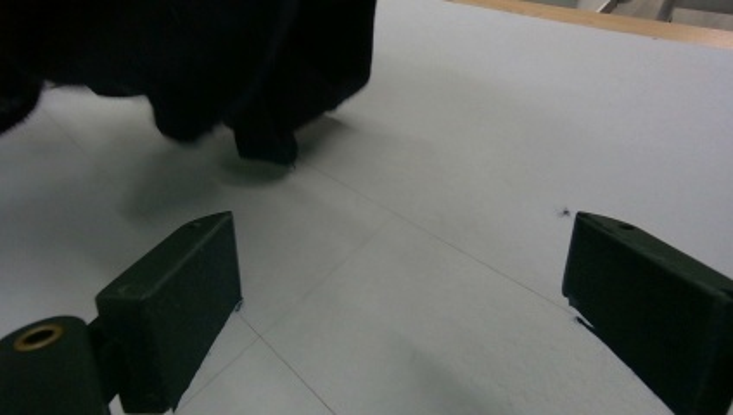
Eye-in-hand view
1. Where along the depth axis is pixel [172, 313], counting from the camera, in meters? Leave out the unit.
0.071
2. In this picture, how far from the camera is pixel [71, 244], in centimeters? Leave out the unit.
21.7
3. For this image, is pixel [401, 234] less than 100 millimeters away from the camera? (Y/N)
N
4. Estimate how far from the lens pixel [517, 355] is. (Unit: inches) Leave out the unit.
5.9
